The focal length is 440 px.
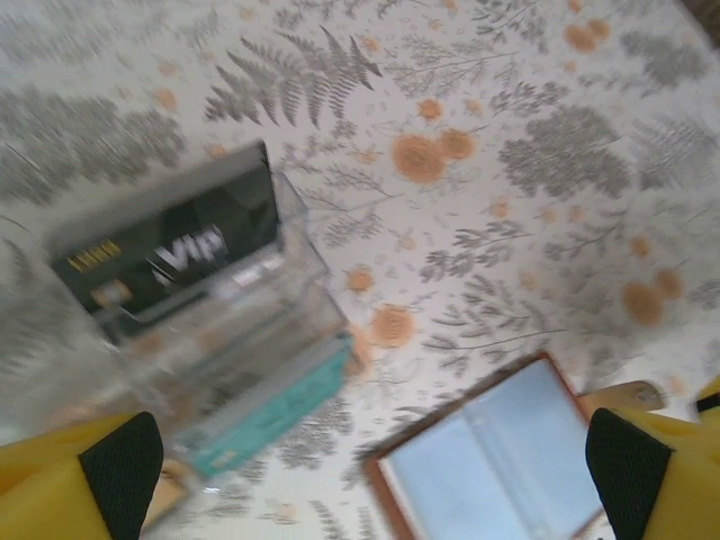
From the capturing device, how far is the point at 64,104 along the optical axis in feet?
0.954

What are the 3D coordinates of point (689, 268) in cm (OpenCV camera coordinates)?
(29.2, -0.2, 39.0)

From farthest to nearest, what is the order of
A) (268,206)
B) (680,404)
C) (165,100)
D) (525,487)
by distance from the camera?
1. (680,404)
2. (165,100)
3. (525,487)
4. (268,206)

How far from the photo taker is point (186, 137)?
1.001 ft

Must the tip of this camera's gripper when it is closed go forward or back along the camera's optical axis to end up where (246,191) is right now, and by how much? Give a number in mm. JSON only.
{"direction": "forward", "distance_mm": 87}

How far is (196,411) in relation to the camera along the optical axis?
0.244 metres

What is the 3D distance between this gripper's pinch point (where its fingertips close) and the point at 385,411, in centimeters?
18.6

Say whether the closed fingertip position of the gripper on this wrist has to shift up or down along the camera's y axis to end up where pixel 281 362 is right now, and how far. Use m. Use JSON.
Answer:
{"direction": "down", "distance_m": 0.021}

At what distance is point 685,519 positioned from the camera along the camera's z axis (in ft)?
0.218

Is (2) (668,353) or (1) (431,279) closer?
(1) (431,279)

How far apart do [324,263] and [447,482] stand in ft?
0.509

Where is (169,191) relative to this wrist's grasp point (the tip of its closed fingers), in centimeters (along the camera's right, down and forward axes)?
(-7.4, -6.4, 6.8)

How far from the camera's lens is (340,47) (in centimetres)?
37.7

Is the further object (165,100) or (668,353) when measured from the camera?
(668,353)

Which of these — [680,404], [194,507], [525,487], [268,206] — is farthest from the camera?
[680,404]

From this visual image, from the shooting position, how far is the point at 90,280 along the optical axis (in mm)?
156

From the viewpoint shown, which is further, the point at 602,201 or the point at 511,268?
the point at 602,201

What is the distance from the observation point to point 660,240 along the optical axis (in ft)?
1.292

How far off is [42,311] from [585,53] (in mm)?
544

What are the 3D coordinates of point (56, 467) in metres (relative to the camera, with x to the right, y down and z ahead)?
(-0.048, 0.031, 0.068)

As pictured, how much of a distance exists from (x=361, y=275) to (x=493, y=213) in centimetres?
12.7

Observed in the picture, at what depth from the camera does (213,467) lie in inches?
8.29

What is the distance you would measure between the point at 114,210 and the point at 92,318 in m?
0.044

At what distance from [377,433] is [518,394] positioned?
0.099m

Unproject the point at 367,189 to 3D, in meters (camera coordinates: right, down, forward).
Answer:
(0.003, -0.061, 0.329)

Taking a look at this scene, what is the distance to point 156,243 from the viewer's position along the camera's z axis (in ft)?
0.546

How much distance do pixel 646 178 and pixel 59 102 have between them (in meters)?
0.496
